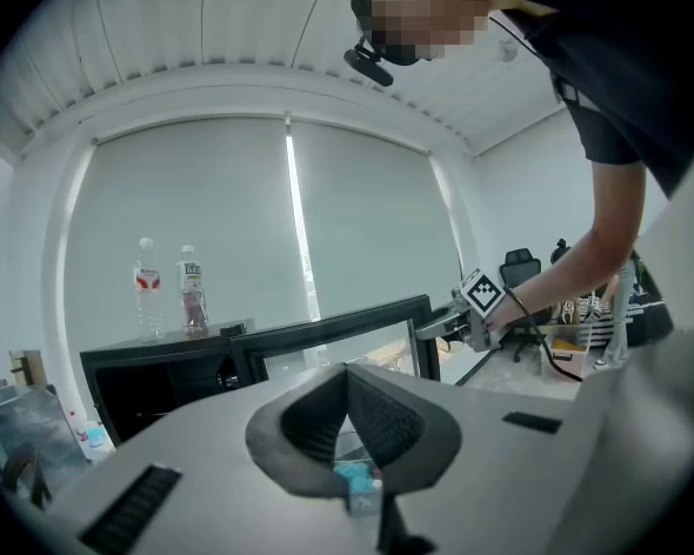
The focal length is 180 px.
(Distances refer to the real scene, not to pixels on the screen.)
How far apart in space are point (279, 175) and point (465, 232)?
6.436 feet

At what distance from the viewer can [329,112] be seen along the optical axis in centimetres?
125.0

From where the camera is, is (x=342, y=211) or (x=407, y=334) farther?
(x=342, y=211)

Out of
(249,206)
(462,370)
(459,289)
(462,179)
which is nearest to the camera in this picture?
(459,289)

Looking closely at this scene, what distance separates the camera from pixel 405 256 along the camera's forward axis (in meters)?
1.476

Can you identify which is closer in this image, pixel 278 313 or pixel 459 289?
pixel 459 289

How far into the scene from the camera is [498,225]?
211.1cm

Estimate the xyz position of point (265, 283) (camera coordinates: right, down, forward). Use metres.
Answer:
(-0.478, 0.038, 0.984)

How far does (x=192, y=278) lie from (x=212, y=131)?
1.390 meters

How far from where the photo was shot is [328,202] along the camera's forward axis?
1.228 m

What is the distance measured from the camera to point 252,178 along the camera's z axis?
101.2 centimetres

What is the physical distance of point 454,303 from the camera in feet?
1.189

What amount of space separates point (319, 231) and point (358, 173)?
67.5 cm

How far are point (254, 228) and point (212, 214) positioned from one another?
284mm

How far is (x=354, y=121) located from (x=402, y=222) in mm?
1099

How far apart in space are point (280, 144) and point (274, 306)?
3.963 ft

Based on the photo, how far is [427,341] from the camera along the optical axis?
0.354m

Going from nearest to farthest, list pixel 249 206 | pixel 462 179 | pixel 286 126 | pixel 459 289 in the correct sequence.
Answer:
1. pixel 459 289
2. pixel 249 206
3. pixel 286 126
4. pixel 462 179

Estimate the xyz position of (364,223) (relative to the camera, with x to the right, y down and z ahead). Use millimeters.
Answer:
(132, -413, 1337)

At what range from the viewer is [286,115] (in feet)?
3.747

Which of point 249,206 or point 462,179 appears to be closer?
point 249,206

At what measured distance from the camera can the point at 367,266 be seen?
1298mm

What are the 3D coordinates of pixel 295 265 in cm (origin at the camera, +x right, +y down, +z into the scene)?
(-31.8, -7.7, 107.7)
